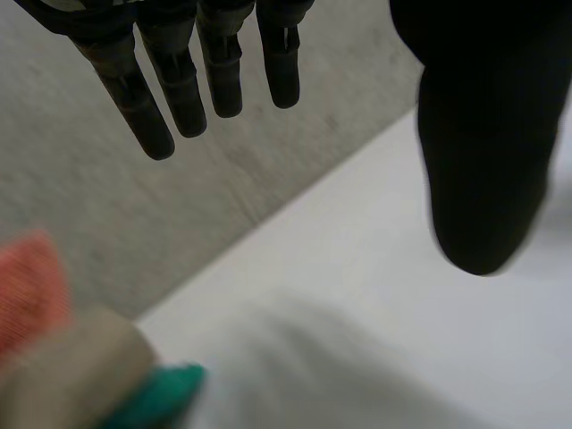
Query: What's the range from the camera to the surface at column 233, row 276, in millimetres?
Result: I'd say 417 mm.
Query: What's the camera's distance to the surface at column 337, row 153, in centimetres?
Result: Maybe 62.0 cm.
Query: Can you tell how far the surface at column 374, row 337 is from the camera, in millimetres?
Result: It's roughly 209 mm from the lens.
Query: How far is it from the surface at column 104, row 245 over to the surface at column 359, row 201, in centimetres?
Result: Best guess: 32.5 cm.
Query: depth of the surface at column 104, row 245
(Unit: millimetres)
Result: 444 mm.
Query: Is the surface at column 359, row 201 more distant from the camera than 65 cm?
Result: no
